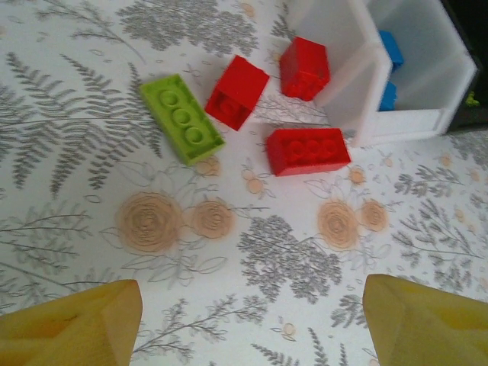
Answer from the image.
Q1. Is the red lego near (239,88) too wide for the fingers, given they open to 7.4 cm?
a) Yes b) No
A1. b

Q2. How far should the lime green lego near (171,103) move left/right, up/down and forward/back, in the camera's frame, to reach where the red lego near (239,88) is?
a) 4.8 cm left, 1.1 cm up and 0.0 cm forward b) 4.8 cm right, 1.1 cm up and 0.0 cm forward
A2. b

